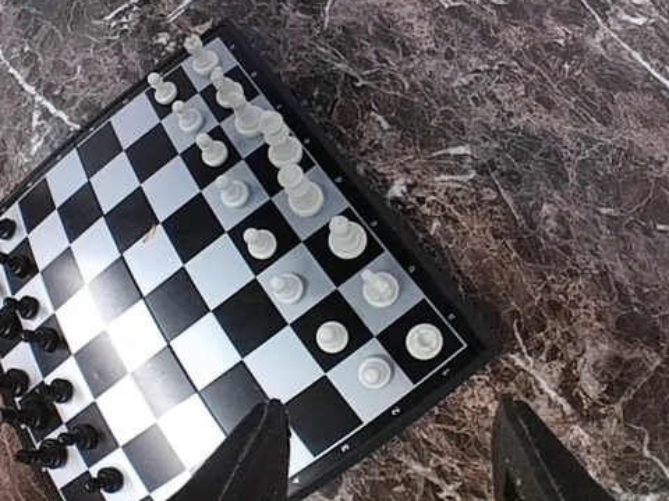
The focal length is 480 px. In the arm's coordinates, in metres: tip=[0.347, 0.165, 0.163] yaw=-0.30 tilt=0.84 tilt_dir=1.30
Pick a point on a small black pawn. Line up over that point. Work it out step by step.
Small black pawn: pixel (109, 480)
Where the gripper would land: (403, 394)
Error right in the image ≈ -0.163 m
Error up in the image ≈ -0.064 m
Image right, in the arm's axes = (cos(yaw), sin(yaw)) = (cos(-0.30), sin(-0.30)) = (0.955, -0.296)
Image up, in the arm's axes = (-sin(yaw), cos(yaw)) = (0.296, 0.955)
Move = error right · image right + error up · image up = -0.163 · (0.955, -0.296) + (-0.064) · (0.296, 0.955) = (-0.175, -0.013) m
Goal = tip + move = (0.347, 0.165) + (-0.175, -0.013) = (0.172, 0.152) m
Distance to move = √((-0.175)² + (-0.013)²) = 0.175 m
Already lined up (within 0.02 m)? 0.175 ≥ 0.02, so no
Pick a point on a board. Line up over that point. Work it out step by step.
Board: pixel (180, 336)
Where the gripper would land: (403, 394)
Error right in the image ≈ -0.120 m
Error up in the image ≈ 0.026 m
Image right, in the arm's axes = (cos(yaw), sin(yaw)) = (cos(-0.30), sin(-0.30)) = (0.955, -0.296)
Image up, in the arm's axes = (-sin(yaw), cos(yaw)) = (0.296, 0.955)
Move = error right · image right + error up · image up = -0.120 · (0.955, -0.296) + 0.026 · (0.296, 0.955) = (-0.107, 0.060) m
Goal = tip + move = (0.347, 0.165) + (-0.107, 0.060) = (0.240, 0.225) m
Distance to move = √((-0.107)² + 0.060²) = 0.123 m
Already lined up (within 0.02 m)? 0.123 ≥ 0.02, so no
